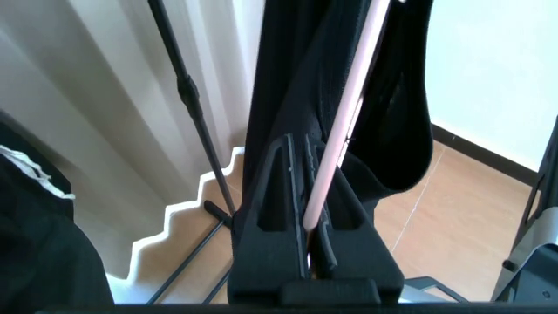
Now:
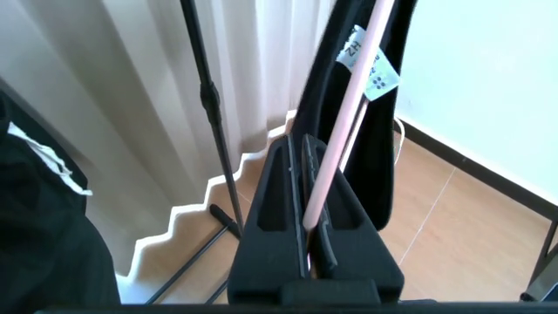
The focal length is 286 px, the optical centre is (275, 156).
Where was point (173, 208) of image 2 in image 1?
[167, 208]
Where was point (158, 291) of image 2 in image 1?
[158, 291]
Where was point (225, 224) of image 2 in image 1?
[220, 219]
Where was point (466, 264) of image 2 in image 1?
[461, 240]
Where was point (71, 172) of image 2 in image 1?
[49, 176]
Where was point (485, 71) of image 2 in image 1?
[467, 47]
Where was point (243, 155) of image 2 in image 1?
[234, 150]
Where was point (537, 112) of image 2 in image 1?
[520, 85]
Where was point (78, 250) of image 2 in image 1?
[63, 255]
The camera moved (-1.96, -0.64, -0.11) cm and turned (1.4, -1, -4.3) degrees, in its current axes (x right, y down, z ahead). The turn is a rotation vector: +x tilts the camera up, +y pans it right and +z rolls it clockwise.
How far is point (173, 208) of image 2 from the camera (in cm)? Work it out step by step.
Same point in image 1: (167, 208)
Lens distortion: small
With the camera's turn undone = (167, 208) rotated by (-1.4, 1, 4.3) degrees = (168, 207)
Disparity in x = 168 - 173 = -5 px, too small to triangulate
Depth: about 112.4 cm
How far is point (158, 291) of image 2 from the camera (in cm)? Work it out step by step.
Same point in image 1: (158, 291)
Lens distortion: small
With the camera's turn undone = (158, 291) rotated by (-1.4, 1, 4.3) degrees = (152, 290)
Disparity in x = 152 - 158 = -6 px, too small to triangulate
Depth: about 101.9 cm
